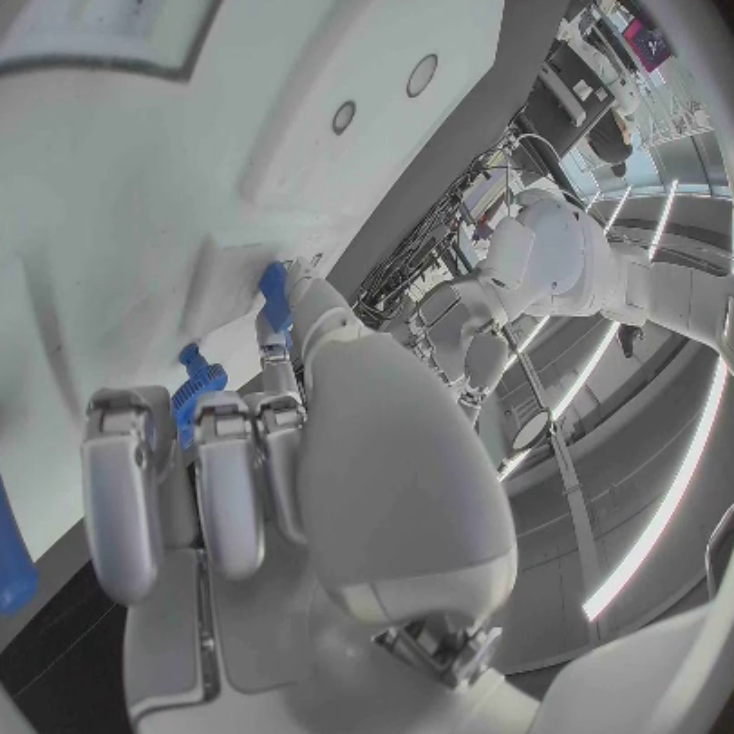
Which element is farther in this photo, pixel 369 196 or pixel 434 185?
pixel 434 185

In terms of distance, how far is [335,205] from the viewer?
136 millimetres

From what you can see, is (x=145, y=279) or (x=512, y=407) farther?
(x=512, y=407)

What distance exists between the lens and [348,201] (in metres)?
0.147

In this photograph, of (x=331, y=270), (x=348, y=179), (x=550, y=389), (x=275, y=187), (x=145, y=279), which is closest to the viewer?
(x=145, y=279)

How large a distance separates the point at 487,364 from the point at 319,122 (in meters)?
0.209

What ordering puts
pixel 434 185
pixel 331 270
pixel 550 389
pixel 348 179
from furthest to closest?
1. pixel 550 389
2. pixel 434 185
3. pixel 331 270
4. pixel 348 179

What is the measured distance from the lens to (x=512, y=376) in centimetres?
424.0

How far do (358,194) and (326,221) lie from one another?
3.2 cm

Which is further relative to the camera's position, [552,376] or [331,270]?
[552,376]

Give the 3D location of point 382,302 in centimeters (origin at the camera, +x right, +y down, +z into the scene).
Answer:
(4.5, -14.5, 68.1)

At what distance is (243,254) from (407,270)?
583mm

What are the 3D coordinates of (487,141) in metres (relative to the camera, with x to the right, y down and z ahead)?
(0.250, -0.351, 0.378)

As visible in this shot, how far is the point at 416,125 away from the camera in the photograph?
0.129m

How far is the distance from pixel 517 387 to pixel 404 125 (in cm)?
484.0

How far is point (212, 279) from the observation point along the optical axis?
0.087 m

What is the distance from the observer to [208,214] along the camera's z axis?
0.228ft

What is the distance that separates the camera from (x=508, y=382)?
13.932 ft

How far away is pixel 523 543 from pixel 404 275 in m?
3.203

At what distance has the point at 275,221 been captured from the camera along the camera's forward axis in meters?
0.102

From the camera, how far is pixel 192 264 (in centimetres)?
7.9

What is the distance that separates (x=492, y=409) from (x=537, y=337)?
158.9 centimetres

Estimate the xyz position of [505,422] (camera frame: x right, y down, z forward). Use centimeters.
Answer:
(245.0, 76.7, 393.0)
